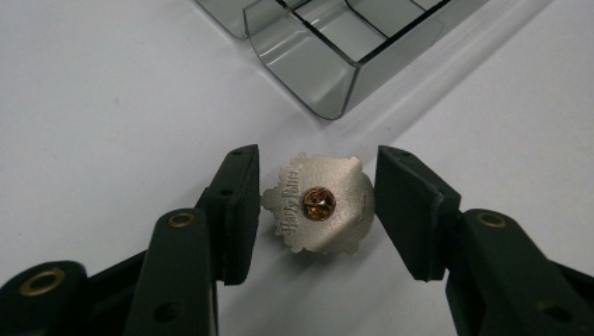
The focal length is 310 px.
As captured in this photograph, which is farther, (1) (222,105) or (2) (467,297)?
(1) (222,105)

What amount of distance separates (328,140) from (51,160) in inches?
4.66

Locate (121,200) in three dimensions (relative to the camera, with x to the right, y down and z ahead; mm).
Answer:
(-71, 13, 122)

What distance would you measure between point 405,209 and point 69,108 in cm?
14.9

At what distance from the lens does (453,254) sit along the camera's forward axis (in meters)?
0.07

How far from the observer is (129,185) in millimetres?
124

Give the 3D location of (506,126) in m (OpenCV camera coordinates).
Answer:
(0.098, -0.020, 0.142)

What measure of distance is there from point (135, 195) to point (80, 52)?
3.35 inches

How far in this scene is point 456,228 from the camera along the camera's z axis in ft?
0.24

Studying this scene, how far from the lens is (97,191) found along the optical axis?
123 millimetres

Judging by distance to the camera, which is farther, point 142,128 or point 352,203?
point 142,128

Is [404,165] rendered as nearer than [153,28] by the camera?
Yes

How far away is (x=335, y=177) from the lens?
96mm

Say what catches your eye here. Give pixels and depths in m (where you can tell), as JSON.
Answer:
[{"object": "clear compartment box", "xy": [329, 63]}, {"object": "silver pin badge", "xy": [329, 226], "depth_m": 0.094}]

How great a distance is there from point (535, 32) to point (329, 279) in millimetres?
176

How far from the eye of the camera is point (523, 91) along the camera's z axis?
0.15 m

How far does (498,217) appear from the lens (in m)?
0.07

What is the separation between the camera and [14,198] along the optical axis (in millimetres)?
120
